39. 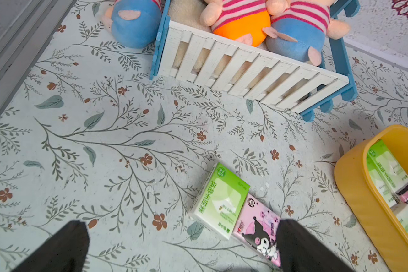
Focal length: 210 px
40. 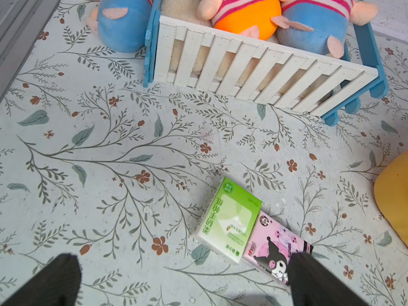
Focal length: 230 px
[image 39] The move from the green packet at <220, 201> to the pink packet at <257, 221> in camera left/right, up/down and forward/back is 4.9 cm to the right, 2.4 cm down and 0.2 cm forward.
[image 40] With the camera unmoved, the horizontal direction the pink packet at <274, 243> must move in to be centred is left.
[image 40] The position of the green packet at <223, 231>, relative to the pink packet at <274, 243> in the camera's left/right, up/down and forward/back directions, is 5.8 cm to the left, 1.5 cm up and 0.7 cm back.
